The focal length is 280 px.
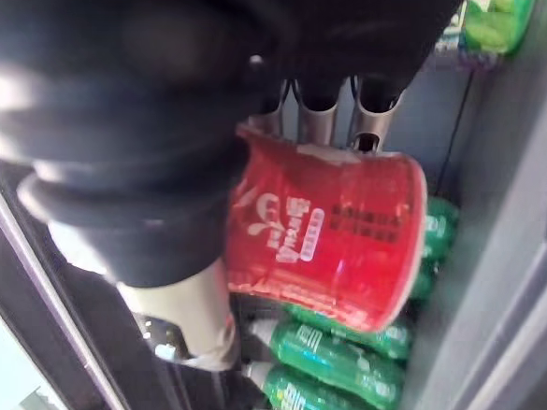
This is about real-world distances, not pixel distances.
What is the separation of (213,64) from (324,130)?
9.0 centimetres

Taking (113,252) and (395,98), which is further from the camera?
(395,98)

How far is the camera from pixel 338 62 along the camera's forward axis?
0.238 feet

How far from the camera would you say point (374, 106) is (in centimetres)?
11.6

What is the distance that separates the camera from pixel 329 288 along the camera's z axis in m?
0.09

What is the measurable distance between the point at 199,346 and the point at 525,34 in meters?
0.24

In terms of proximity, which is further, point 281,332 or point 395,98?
point 281,332

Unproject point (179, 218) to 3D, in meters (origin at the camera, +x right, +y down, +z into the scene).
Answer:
(-0.019, 0.003, 0.058)

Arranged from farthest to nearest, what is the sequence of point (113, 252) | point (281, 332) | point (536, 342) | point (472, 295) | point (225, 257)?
point (281, 332)
point (472, 295)
point (536, 342)
point (225, 257)
point (113, 252)

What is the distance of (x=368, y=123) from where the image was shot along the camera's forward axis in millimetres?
124

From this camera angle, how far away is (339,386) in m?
0.33

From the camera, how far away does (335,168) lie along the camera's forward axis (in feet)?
0.30

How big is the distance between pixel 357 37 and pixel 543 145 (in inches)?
4.44

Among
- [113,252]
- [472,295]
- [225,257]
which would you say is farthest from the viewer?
[472,295]

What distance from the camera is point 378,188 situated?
0.287 ft

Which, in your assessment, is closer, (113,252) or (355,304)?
(113,252)

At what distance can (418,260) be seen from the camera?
0.08 meters

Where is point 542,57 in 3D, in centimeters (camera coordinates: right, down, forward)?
(13.1, -7.2, 14.2)

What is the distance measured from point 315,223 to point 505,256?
0.11 meters

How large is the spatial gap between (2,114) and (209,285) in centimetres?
5.3

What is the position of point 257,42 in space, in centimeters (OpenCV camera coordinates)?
(-0.3, -3.1, 5.5)

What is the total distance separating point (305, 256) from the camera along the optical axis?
8.6 centimetres

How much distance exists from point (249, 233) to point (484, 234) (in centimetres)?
16.2
